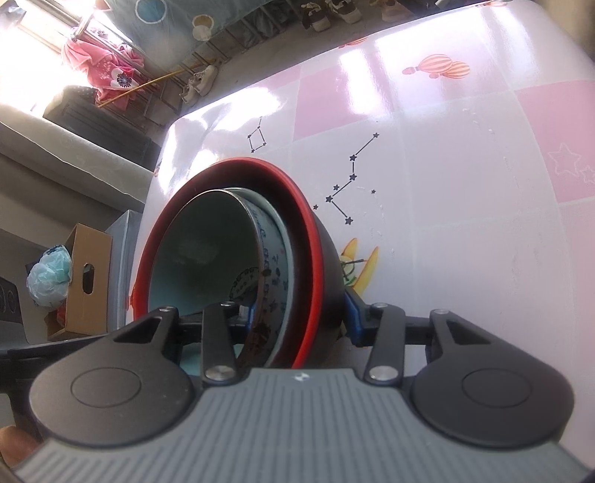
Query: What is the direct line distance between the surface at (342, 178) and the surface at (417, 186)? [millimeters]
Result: 63
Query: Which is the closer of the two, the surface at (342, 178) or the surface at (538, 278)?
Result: surface at (538, 278)
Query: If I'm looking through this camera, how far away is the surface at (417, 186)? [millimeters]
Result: 190
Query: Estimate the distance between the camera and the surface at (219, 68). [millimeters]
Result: 1617
